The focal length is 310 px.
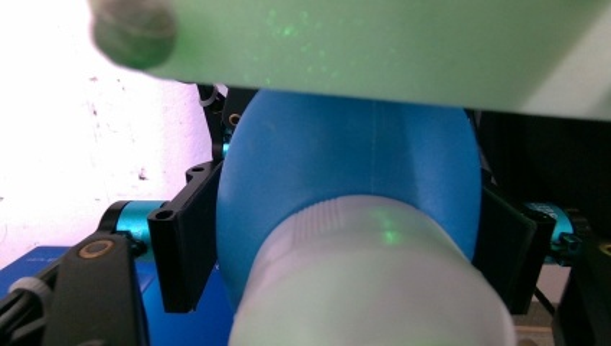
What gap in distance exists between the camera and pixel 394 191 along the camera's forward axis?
69 mm

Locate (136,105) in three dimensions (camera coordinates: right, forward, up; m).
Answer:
(-0.163, 0.299, 0.065)

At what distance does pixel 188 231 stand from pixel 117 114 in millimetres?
276

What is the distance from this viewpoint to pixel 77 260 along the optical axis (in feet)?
0.204

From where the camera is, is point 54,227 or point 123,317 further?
point 54,227

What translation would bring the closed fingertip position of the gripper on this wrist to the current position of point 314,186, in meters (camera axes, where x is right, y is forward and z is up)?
(-0.008, -0.046, 0.005)

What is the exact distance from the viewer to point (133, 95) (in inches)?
11.64

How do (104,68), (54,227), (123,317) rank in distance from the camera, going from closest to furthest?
(123,317)
(104,68)
(54,227)

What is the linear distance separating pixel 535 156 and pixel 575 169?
0.120 ft

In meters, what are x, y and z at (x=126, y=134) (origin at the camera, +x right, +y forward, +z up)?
(-0.178, 0.307, 0.038)

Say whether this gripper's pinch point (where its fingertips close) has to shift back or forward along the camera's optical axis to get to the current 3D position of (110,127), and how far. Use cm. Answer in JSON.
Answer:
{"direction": "forward", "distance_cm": 19.1}

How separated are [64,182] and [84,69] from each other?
0.394ft

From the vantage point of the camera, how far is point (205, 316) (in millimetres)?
261

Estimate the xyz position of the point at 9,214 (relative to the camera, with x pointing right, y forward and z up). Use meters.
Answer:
(-0.317, 0.333, -0.044)

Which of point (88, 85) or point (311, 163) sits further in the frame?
point (88, 85)

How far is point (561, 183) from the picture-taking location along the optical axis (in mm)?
296

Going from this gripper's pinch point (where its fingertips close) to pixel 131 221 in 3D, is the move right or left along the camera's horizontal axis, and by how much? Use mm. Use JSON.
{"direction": "left", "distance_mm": 56}

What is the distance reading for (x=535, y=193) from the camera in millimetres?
332

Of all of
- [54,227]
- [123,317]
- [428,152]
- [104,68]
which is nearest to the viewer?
[123,317]

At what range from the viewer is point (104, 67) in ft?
0.941

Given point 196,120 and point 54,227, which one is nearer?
point 196,120

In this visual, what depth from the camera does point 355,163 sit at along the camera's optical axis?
68 millimetres

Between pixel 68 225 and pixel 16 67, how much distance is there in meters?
0.163

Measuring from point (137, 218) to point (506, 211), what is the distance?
9.7 centimetres

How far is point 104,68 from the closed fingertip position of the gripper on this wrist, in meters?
0.282

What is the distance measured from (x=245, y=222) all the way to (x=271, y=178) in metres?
0.013

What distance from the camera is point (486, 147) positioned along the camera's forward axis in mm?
367
